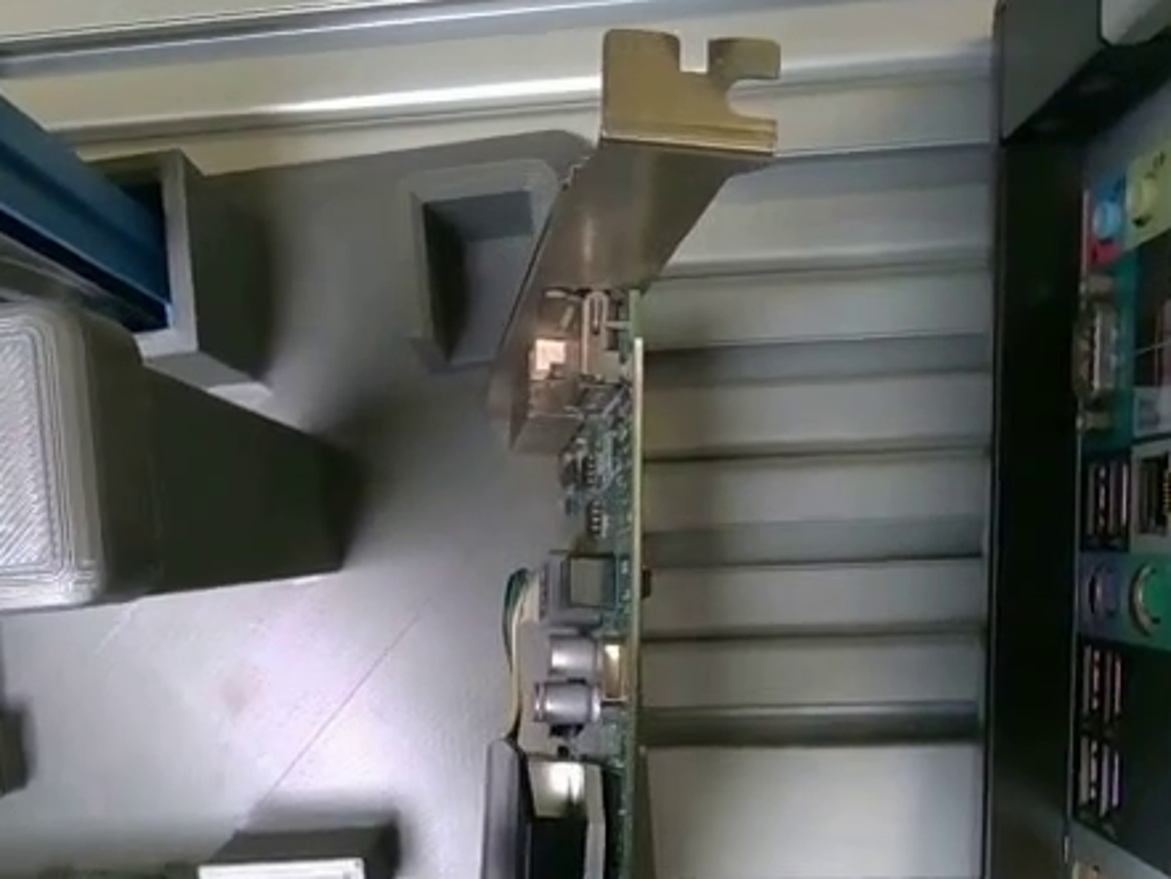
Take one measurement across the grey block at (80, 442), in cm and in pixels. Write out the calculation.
True size ≈ 2.7 cm
Edges: (66, 309), (98, 605)
Apparent size = √((98 − 66)² + (605 − 309)²) = 298 px
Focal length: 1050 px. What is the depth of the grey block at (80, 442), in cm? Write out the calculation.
Distance = focal length × true size ÷ apparent size = 1050 × 2.7 ÷ 298 = 9.5 cm
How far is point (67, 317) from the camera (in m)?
0.09
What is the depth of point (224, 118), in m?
0.24
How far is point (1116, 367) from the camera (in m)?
0.19
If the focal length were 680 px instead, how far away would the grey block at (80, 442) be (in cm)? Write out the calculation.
Distance = focal length × true size ÷ apparent size = 680 × 2.7 ÷ 298 = 6.2 cm
